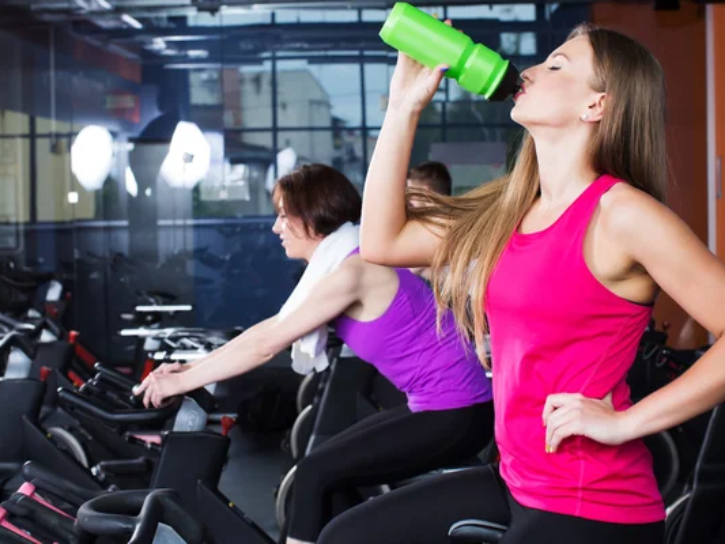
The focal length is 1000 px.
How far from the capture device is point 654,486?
1450 mm

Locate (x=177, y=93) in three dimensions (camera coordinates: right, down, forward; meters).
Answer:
(-1.51, -1.46, 8.14)

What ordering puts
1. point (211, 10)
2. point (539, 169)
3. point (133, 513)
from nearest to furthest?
1. point (133, 513)
2. point (539, 169)
3. point (211, 10)

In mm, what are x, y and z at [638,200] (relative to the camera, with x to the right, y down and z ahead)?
(380, -98, 1369)

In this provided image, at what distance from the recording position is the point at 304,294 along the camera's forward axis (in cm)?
253

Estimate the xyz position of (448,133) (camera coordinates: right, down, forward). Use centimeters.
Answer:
(69, -112, 805)

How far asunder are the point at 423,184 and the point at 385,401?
43.8 inches

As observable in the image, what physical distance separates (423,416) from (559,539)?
1.03 m

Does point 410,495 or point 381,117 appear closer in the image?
point 410,495

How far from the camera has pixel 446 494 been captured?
5.16 ft

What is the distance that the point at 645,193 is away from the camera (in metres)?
1.40

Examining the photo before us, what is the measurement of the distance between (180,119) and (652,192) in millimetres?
7033

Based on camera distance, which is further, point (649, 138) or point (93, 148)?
point (93, 148)

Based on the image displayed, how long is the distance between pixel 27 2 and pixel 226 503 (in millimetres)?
6078

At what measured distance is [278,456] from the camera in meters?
5.58

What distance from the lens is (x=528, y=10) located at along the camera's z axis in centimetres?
789

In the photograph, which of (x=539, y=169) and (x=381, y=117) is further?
(x=381, y=117)

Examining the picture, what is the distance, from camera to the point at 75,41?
818cm

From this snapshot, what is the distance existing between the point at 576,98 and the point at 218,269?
6969 mm

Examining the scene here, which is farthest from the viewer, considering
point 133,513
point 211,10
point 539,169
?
point 211,10

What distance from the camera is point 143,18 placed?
8128 mm

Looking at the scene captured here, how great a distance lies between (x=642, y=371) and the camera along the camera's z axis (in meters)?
4.85

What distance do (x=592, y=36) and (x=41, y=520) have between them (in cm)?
111
